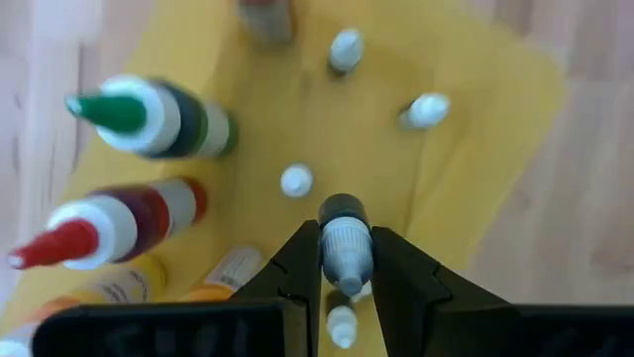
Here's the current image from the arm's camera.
The distance from the camera to the small dark vial @ (346, 249) is 8.9 cm.
The distance from the camera to the tall bottles @ (150, 118) is 11.6 cm.
The distance from the camera to the surface at (346, 150) is 21.4 cm.
The distance from the camera to the surface at (303, 210) is 21.8 cm.
The distance from the camera to the surface at (306, 124) is 21.3 cm.
The distance from the camera to the surface at (503, 130) is 21.4 cm.
By my estimate, the surface at (175, 47) is 20.7 cm from the camera.
